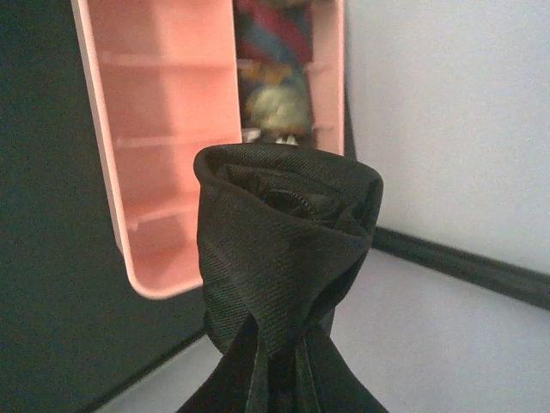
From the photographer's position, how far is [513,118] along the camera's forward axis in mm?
363

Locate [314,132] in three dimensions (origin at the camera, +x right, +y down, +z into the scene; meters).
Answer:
(0.048, -0.083, 0.374)

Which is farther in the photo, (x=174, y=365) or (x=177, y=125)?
(x=174, y=365)

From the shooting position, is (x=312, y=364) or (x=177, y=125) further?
(x=177, y=125)

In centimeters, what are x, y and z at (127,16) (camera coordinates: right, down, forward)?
(-12.6, -16.6, 29.0)

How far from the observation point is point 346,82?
0.501m

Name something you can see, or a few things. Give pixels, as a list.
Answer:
- black tie (288, 233)

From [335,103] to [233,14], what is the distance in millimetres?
133

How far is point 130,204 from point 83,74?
118 mm

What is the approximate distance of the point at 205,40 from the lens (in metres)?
0.324

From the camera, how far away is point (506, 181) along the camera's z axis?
389mm

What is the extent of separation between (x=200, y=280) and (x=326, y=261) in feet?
0.748

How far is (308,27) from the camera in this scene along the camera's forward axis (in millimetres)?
322

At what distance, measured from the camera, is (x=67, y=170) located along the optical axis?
291 mm

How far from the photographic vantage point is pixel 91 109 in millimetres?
282

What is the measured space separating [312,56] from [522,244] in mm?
331

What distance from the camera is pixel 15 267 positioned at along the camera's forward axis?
0.281 metres

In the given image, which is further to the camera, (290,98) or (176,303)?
(176,303)
